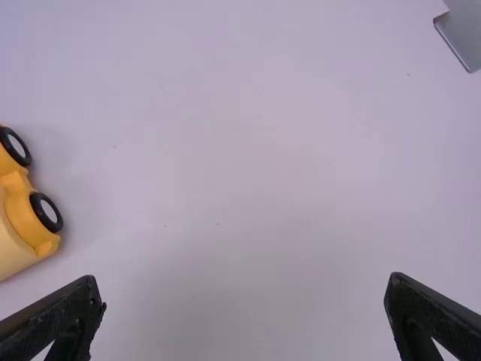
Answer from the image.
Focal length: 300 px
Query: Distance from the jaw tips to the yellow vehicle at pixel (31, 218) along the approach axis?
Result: 0.064 metres
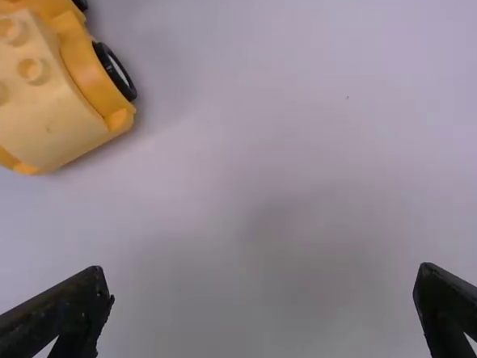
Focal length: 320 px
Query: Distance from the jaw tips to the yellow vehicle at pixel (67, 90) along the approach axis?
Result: 0.041 metres
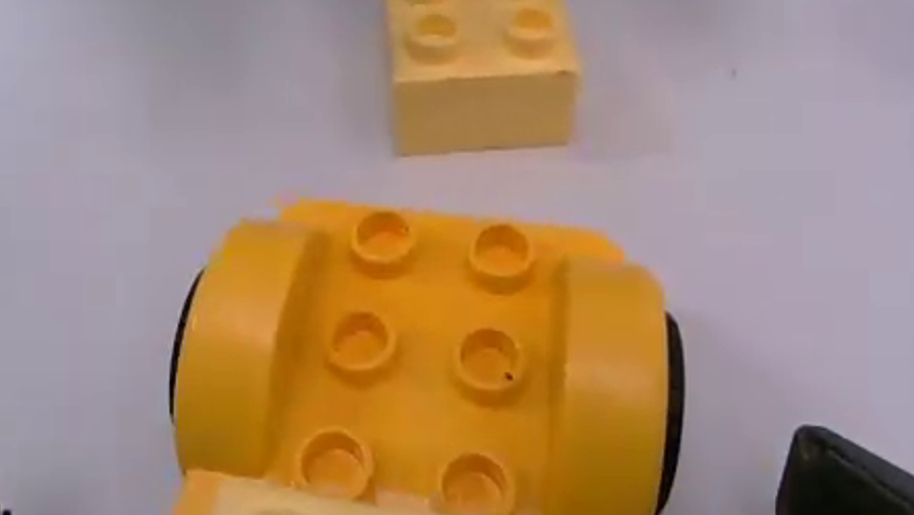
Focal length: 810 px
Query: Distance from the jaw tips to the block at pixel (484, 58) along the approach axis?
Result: 0.066 metres
